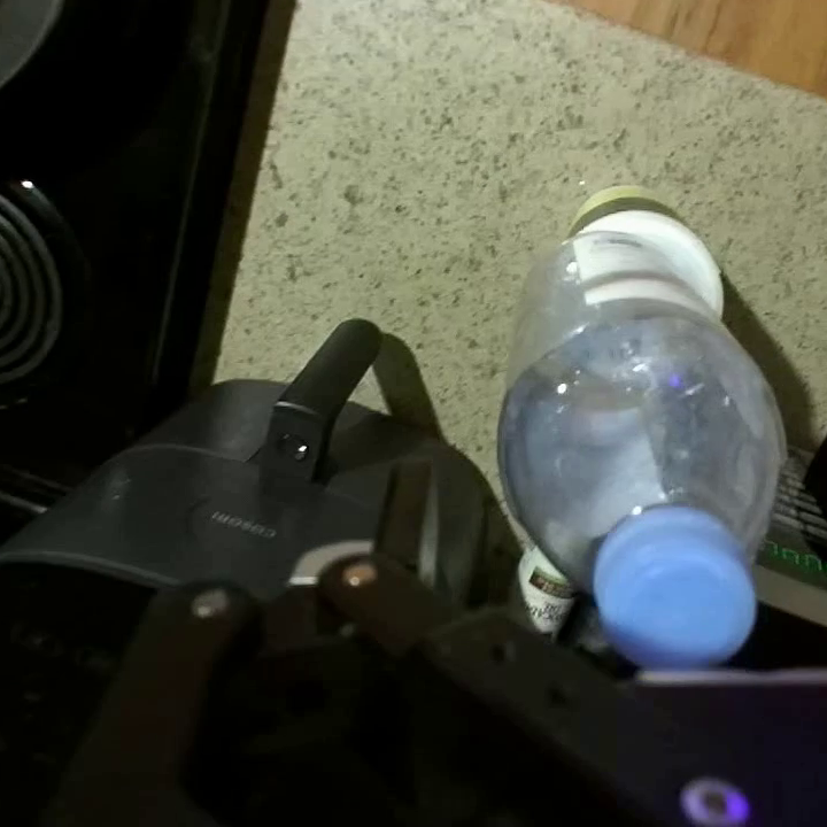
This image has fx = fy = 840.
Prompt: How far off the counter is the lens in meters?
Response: 0.611 meters.

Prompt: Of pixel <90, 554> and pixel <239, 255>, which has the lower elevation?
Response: Pixel <239, 255>.

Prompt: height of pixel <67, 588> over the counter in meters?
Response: 0.284 meters.

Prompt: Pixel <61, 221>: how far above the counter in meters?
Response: 0.057 meters.

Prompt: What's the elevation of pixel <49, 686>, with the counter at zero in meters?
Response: 0.285 meters.

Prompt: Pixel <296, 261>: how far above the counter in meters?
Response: 0.000 meters.

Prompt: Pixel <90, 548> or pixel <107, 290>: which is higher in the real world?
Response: Pixel <90, 548>.

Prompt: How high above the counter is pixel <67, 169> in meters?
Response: 0.058 meters.

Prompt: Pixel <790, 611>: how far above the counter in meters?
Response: 0.281 meters.

